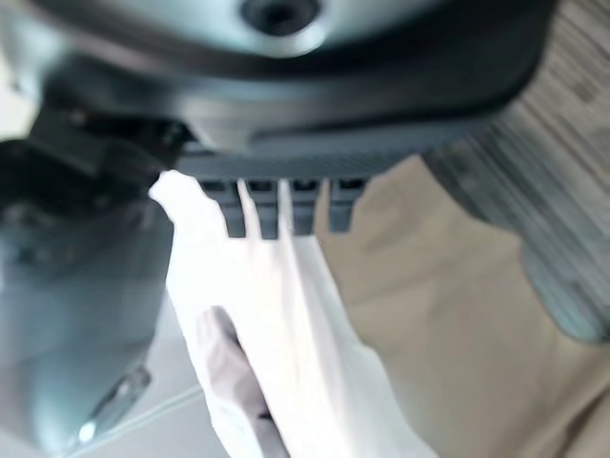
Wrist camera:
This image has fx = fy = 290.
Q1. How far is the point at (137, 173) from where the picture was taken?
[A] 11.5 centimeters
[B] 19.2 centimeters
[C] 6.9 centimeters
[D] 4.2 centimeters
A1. C

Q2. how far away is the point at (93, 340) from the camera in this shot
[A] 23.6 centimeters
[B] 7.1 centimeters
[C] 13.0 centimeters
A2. B

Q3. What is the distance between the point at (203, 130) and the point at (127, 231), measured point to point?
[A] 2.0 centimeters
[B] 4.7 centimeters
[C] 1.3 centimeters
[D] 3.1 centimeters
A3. D

